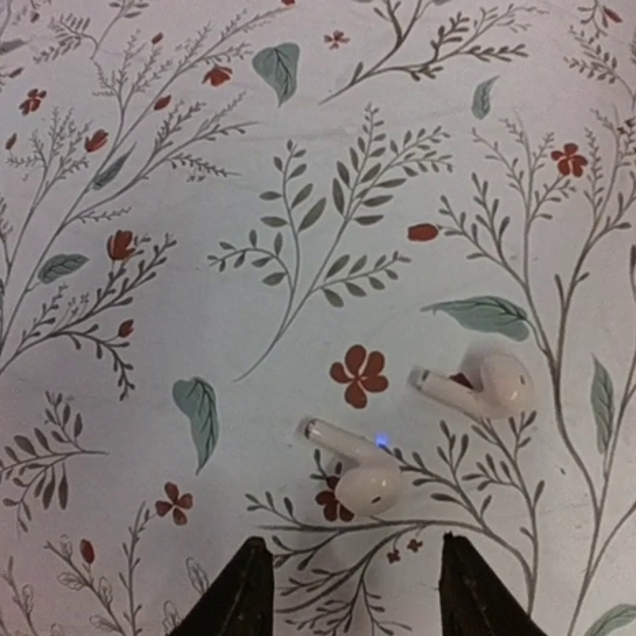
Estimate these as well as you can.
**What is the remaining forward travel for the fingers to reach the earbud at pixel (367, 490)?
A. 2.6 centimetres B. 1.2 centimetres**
A

